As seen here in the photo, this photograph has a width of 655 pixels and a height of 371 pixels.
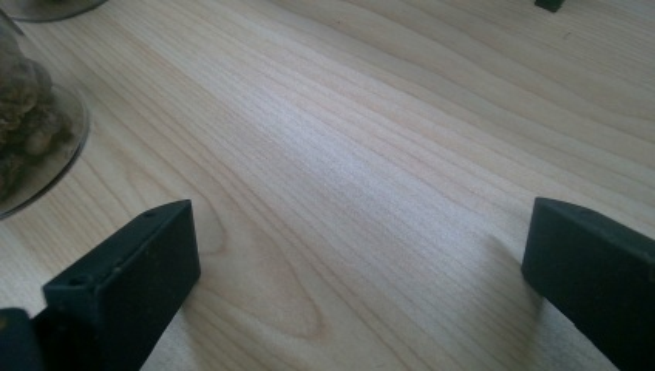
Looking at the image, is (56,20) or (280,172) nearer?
(280,172)

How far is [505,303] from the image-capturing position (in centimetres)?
8.3

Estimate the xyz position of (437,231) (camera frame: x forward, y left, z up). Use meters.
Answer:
(0.092, -0.031, -0.013)

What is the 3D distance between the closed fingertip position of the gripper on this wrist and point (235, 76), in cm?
6.2

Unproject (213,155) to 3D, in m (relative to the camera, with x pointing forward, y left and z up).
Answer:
(0.104, 0.035, 0.009)

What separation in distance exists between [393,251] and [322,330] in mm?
27

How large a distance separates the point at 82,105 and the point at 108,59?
0.023m

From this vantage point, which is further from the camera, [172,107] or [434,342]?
[172,107]

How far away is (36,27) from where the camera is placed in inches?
5.18

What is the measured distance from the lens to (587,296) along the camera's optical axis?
2.53 inches

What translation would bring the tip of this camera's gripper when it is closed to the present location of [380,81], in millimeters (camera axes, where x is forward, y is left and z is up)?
(6, -10, 43)

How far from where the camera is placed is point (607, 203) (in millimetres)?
96

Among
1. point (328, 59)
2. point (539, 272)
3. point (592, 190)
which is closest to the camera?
point (539, 272)

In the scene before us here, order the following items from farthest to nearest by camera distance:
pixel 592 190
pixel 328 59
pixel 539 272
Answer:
pixel 328 59 > pixel 592 190 > pixel 539 272

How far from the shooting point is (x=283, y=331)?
0.081 m

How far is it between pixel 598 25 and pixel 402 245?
0.125m

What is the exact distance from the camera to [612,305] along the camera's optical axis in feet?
0.195

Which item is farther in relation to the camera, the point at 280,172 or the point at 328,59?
the point at 328,59

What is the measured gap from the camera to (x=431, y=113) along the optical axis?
111mm

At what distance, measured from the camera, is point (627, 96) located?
0.377ft

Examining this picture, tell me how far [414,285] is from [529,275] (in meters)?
0.027

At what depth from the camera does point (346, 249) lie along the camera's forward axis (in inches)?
3.54

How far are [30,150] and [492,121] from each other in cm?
14.1

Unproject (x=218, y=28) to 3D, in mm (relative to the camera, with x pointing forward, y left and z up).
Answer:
(131, 43, 62)

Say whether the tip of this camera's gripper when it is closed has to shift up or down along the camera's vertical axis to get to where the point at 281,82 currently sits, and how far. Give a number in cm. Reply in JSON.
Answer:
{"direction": "up", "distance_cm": 4.3}

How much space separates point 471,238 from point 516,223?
0.014 meters

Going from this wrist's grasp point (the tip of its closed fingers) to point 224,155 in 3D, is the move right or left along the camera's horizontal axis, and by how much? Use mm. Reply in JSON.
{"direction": "left", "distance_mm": 40}
